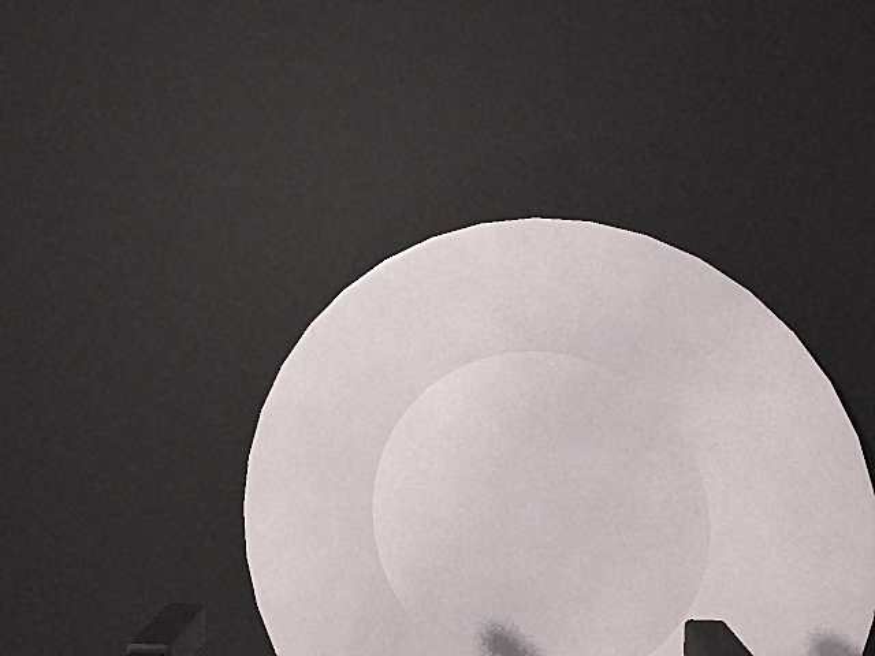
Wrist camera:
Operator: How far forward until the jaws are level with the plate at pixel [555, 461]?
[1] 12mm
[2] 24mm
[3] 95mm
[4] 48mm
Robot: 3
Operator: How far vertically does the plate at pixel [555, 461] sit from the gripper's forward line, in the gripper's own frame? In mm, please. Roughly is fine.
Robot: 7mm up
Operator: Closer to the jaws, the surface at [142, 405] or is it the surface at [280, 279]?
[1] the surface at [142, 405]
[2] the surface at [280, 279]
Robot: 2
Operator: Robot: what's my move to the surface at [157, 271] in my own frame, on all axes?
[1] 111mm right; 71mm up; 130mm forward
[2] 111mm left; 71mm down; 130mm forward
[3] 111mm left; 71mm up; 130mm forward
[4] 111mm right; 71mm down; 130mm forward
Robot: 3
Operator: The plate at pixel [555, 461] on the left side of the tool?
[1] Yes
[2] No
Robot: 2
